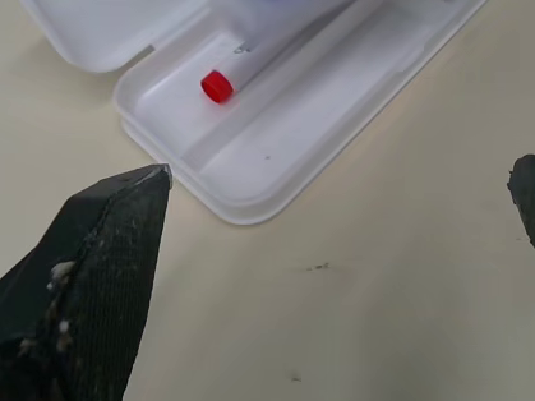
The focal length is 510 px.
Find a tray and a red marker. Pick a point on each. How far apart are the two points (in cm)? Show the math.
Tray: pixel (263, 139), depth ≈ 20.8 cm
Red marker: pixel (220, 84), depth ≈ 21.2 cm
Difference across the image ≈ 2.9 cm
Depth difference = 21.2 − 20.8 = 0.4 cm
Distance = √(difference across the image² + depth difference²) = √(2.9² + 0.4²) = 2.9 cm
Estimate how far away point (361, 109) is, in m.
0.21
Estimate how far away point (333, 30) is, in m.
0.24
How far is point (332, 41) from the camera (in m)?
0.23
